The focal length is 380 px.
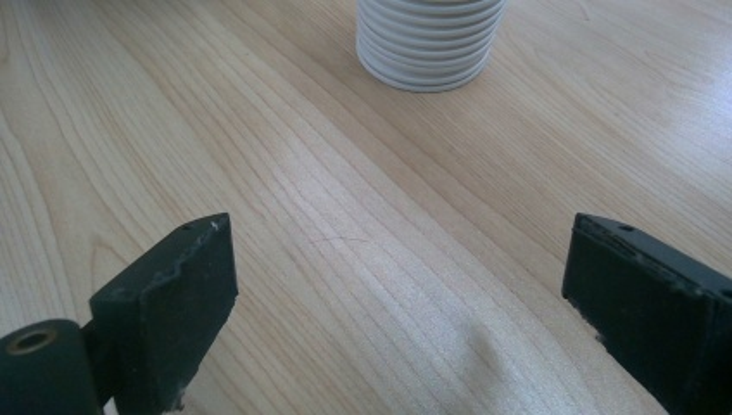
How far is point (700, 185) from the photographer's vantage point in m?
0.164

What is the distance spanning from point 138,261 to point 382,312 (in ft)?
0.279

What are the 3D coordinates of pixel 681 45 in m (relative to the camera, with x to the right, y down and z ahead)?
(0.181, -0.093, 0.214)

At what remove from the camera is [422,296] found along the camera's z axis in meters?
0.137

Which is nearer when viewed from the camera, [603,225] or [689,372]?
[689,372]

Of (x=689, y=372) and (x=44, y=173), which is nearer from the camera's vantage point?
(x=689, y=372)

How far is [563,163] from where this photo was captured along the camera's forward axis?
0.170 meters

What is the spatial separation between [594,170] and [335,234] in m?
0.120

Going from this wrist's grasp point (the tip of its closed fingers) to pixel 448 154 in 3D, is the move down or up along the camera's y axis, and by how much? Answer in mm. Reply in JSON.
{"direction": "up", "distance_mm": 30}

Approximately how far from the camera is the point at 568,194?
0.161m

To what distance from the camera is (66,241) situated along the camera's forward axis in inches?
5.81

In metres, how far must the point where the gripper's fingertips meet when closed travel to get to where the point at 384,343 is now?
0.044

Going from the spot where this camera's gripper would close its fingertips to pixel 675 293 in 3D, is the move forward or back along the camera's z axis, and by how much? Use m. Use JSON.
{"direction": "back", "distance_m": 0.049}

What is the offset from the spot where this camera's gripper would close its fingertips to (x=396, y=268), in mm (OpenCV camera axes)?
(3, 17, 31)

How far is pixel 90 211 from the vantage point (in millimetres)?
155

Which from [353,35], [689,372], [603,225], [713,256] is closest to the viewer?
[689,372]

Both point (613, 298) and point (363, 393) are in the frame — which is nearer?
point (613, 298)

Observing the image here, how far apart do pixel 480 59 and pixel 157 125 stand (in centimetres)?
16.3

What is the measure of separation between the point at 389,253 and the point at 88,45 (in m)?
0.209

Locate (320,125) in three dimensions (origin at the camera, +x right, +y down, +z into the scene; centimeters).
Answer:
(-2.2, -3.9, 18.1)

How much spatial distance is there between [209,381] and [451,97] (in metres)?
0.162

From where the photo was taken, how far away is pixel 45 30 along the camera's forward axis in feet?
0.716

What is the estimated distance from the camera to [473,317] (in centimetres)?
13.4

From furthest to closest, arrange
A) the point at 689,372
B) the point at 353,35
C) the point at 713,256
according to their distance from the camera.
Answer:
the point at 353,35, the point at 713,256, the point at 689,372

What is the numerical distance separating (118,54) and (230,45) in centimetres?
6.1

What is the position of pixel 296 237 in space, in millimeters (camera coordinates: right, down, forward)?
(-27, 12, 149)

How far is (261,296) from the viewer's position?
13.7cm
